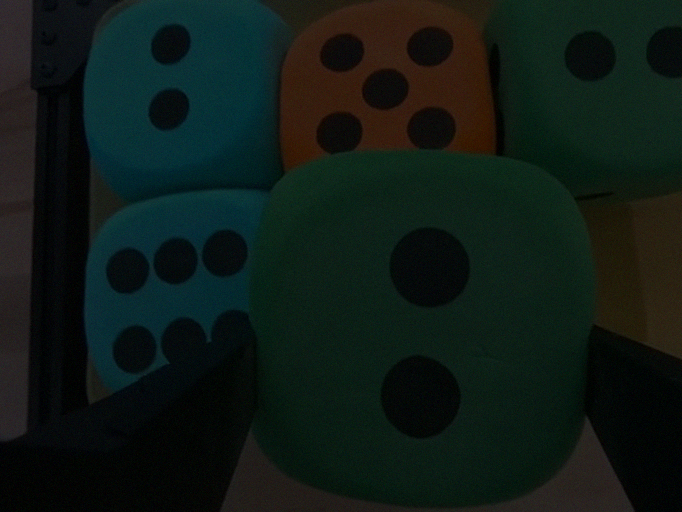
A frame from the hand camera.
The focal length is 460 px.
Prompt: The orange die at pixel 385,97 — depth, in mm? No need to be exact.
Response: approximately 160 mm

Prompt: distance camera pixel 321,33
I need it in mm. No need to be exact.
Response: approximately 169 mm

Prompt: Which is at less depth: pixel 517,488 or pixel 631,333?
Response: pixel 517,488

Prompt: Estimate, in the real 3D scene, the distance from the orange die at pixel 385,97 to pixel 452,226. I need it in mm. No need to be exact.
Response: approximately 83 mm

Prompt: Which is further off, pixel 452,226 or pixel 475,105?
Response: pixel 475,105

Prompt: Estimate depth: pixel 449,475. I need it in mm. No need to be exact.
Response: approximately 95 mm

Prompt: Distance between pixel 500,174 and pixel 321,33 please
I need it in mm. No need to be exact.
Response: approximately 108 mm

